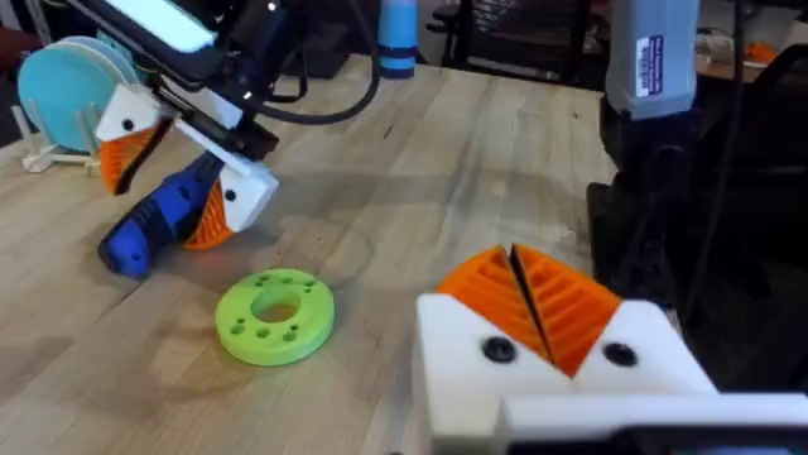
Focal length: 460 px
Looking at the green round disc at pixel (275, 307), how wide is it? Don't use digits.
Nine centimetres
